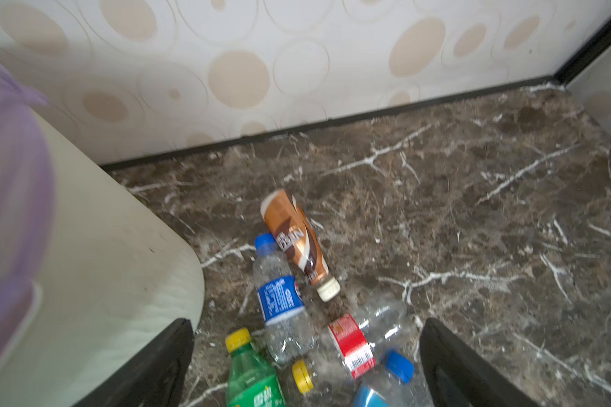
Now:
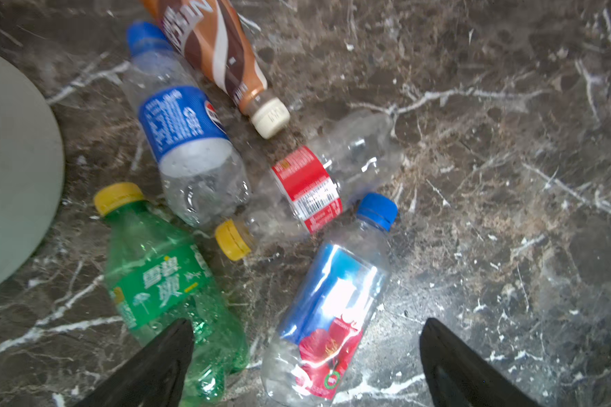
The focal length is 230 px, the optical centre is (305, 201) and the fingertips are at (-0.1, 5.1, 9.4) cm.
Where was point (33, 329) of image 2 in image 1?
out of view
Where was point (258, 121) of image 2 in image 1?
[322, 292]
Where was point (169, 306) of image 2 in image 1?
out of view
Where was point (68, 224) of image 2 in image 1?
[196, 347]
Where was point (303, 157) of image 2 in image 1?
[350, 325]
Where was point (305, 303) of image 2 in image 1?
out of view
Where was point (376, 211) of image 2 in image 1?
[398, 367]
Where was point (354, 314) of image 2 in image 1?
out of view
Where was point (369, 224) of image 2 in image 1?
[394, 377]
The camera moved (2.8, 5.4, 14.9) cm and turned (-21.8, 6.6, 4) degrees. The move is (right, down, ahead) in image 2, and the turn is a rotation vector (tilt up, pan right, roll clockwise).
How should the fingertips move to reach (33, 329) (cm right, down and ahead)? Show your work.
In image 1: out of view, so can't triangulate
Estimated depth: about 19.6 cm
Right of the camera: about -23.3 cm
Down from the camera: about 10.2 cm
Offset = (right, down, depth) - fingertips = (-23.3, 10.2, 19.6) - (-0.1, 5.1, 9.4) = (-23.2, 5.1, 10.2) cm
Between the fingers? no
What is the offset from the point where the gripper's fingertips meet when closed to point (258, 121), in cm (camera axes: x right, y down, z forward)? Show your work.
In image 1: (322, 292)
Lens distortion: small, but non-square pixels can throw off triangulation
Estimated depth: about 19.5 cm
Right of the camera: about -4.0 cm
Down from the camera: about -6.4 cm
Offset = (right, down, depth) - fingertips = (-4.0, -6.4, 19.5) - (-0.1, 5.1, 9.4) = (-3.9, -11.5, 10.1) cm
Between the fingers? no
